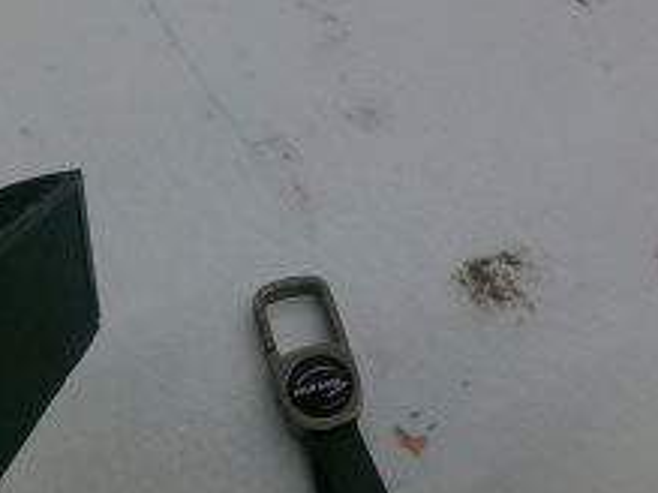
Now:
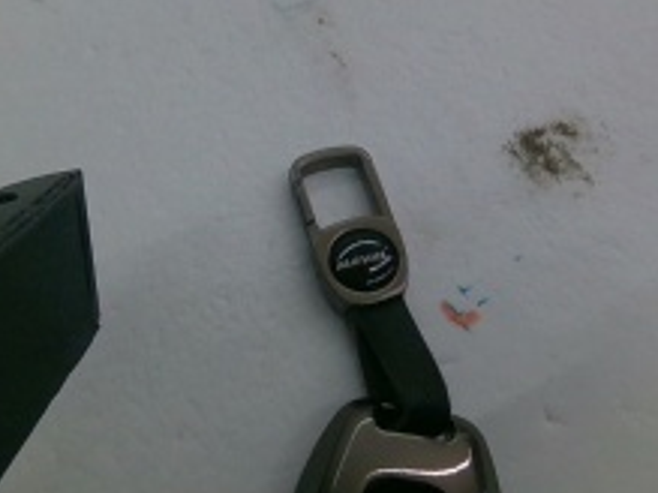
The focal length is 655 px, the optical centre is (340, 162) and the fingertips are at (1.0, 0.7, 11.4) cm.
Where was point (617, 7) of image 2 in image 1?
[556, 145]
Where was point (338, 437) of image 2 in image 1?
out of view
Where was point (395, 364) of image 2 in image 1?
[346, 489]
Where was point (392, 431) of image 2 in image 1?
out of view
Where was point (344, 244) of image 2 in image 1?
[302, 371]
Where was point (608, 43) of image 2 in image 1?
[548, 178]
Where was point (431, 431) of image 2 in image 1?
out of view
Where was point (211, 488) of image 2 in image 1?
out of view
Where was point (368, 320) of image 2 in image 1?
[322, 445]
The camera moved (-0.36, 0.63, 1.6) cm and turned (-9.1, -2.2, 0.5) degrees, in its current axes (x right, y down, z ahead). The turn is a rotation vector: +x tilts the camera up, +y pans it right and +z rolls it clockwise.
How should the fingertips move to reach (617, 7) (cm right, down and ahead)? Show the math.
Match in image 1: (556, 145)
Lens distortion: small
Without the rotation = (556, 145) rotated by (9.1, 2.2, -0.5) degrees = (588, 37)
Disparity in y = 37 - 7 = 30 px
Pixels from centre = 37 - 162 = -125 px
Depth = (focal length * move down - pixels from centre * move ahead) / disparity = (655 * 0.63 - (-125) * 1.6) / 30 = (412.65 - (-200)) / 30 = 612.65 / 30 = 20.4 cm
Right of the camera = (x - centre x) * depth / focal length = (617 - 340) * 20.4 / 655 = 8.6 cm
Down from the camera = (y - centre y) * depth / focal length = (7 - 162) * 20.4 / 655 = -4.8 cm
Offset = (right, down, depth) - fingertips = (8.6, -4.8, 20.4) - (1.0, 0.7, 11.4) = (7.6, -5.5, 9.0) cm
If I closed now, would that point be between the fingertips? no
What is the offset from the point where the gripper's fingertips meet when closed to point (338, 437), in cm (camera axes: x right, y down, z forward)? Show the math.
Match in image 1: out of view, so can't triangulate
Depth by eye: about 12.2 cm
Right of the camera = (x - centre x) * depth / focal length = (338 - 340) * 12.2 / 655 = 0.0 cm
Down from the camera = (y - centre y) * depth / focal length = (437 - 162) * 12.2 / 655 = 5.1 cm
Offset = (right, down, depth) - fingertips = (0.0, 5.1, 12.2) - (1.0, 0.7, 11.4) = (-1.0, 4.4, 0.8) cm
If I closed now, would that point be between the fingertips? no
